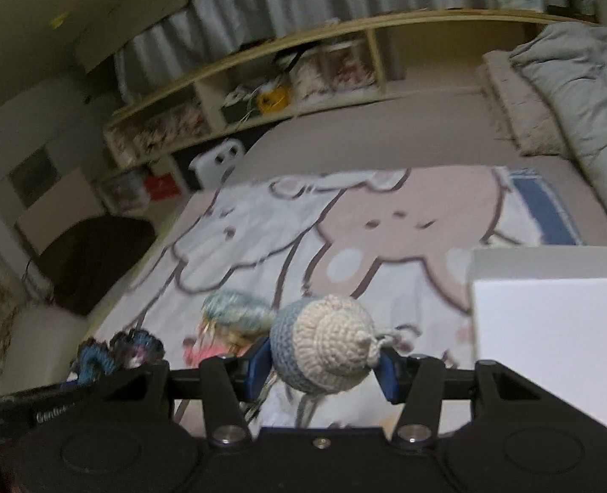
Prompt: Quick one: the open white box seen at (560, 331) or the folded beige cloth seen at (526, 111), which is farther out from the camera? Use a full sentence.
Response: From the camera's viewpoint, the farther of the folded beige cloth seen at (526, 111) and the open white box seen at (560, 331) is the folded beige cloth.

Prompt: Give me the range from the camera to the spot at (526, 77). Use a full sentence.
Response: The distance between the lens and the spot at (526, 77) is 54.4 cm.

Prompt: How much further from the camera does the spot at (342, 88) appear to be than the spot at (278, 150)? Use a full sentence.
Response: The spot at (342, 88) is farther from the camera than the spot at (278, 150) by 19.0 cm.

